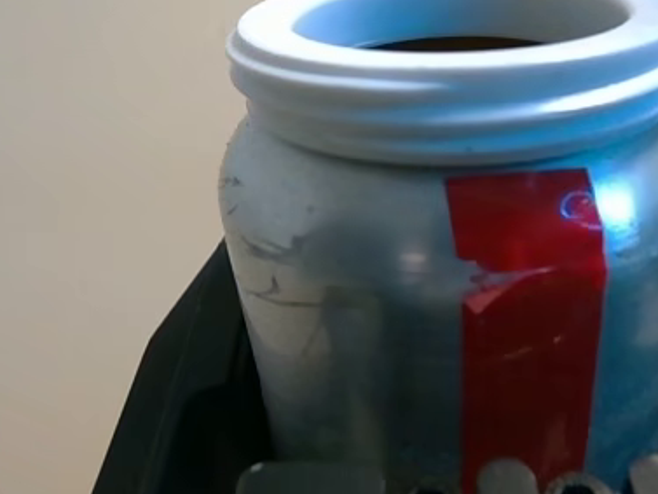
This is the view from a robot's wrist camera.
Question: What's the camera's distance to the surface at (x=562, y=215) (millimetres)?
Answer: 63

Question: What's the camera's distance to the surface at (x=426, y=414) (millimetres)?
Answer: 72

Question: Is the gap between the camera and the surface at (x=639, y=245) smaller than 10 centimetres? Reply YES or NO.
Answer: YES

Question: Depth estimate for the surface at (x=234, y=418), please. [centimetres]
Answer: 8.5

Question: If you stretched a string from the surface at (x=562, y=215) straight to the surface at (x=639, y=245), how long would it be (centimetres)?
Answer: 0.9

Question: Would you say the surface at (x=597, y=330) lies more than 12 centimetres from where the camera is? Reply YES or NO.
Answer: NO

